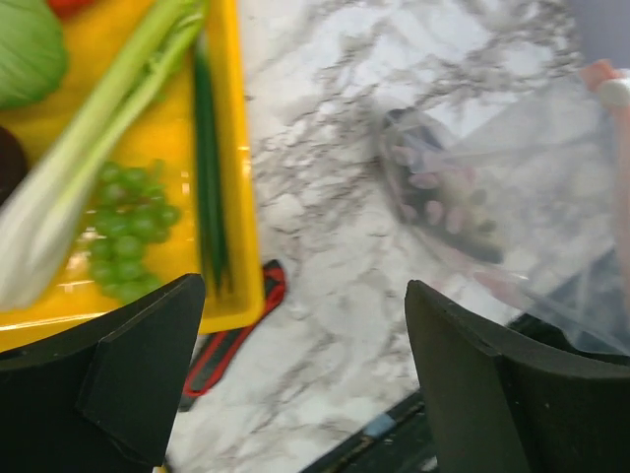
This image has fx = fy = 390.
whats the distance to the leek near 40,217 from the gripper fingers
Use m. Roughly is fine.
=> 0.23 m
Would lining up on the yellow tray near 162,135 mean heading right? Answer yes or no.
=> no
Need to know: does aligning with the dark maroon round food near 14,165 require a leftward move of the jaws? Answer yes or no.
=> yes
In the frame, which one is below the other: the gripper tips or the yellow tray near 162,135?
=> the gripper tips
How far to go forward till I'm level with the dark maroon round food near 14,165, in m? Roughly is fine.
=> 0.13 m
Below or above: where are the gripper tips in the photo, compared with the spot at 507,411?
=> above
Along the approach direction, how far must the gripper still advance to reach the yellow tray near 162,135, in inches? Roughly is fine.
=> 8 in
